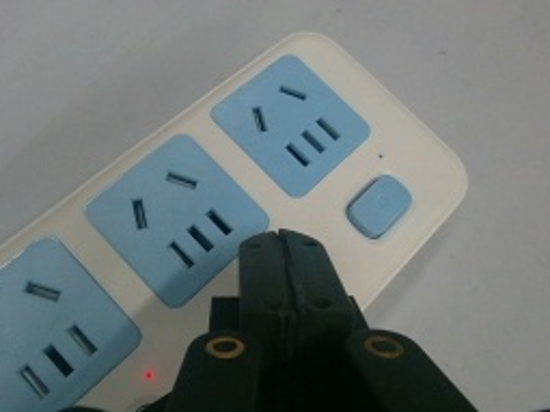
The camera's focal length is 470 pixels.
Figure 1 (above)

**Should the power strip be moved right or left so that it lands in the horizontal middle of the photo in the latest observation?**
right

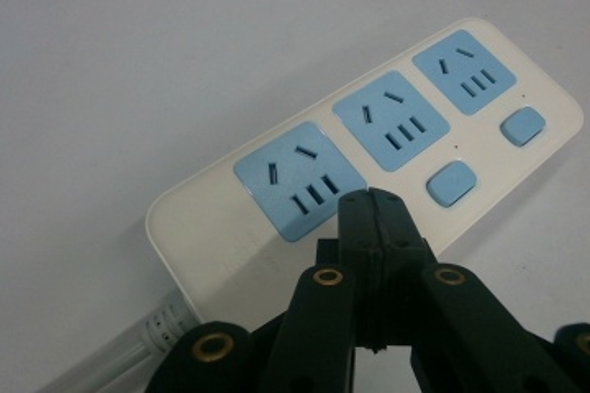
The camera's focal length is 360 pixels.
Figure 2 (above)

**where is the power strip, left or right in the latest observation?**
right

